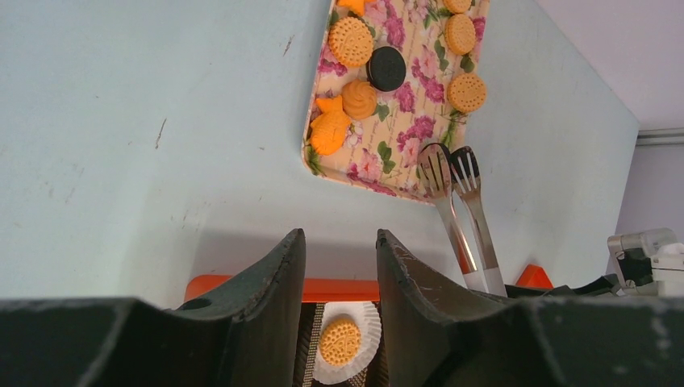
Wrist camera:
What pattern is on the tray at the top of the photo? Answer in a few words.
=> pink flowers with green leaves
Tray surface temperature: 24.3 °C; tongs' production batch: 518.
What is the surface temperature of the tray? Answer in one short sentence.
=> The tray's surface temperature is 24.3 °C.
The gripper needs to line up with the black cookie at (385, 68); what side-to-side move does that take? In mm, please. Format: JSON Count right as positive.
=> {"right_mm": 47}
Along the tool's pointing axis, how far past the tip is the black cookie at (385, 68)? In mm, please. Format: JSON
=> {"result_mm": 255}
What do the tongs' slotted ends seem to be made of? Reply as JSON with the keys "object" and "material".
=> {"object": "tongs", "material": "metal"}
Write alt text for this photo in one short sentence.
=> A robot's-eye view of a pale table with tongs beside a tray of toy-like biscuits and dark gripper fingers in the foreground.
